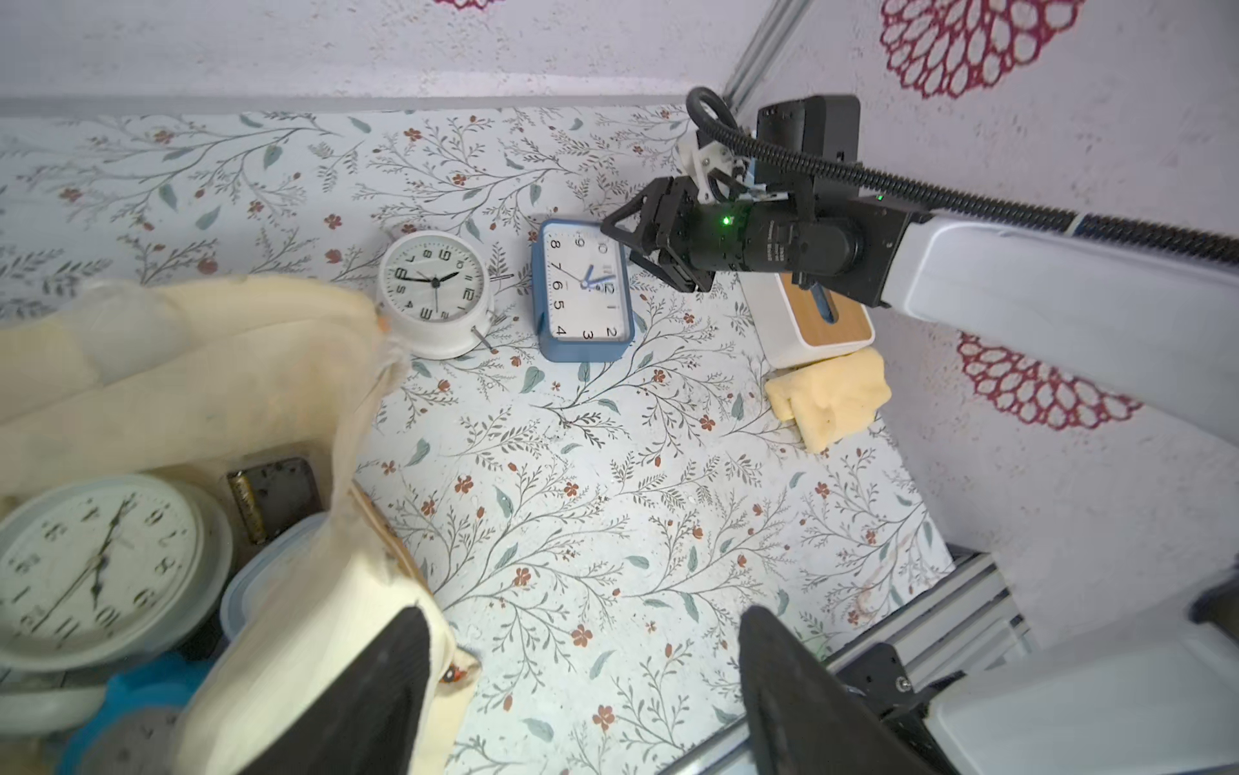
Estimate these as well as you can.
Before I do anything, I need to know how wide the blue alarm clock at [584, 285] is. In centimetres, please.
Something like 10.7 cm.
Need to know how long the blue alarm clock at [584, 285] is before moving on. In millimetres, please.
close to 156 mm
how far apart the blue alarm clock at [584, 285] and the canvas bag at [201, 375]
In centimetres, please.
Around 32.4 cm.
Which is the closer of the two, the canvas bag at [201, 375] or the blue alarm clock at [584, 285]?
Looks like the canvas bag.
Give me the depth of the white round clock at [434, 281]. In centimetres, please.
I'd say 41.0 cm.
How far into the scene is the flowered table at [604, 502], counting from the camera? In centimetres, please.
I'd say 43.4 cm.
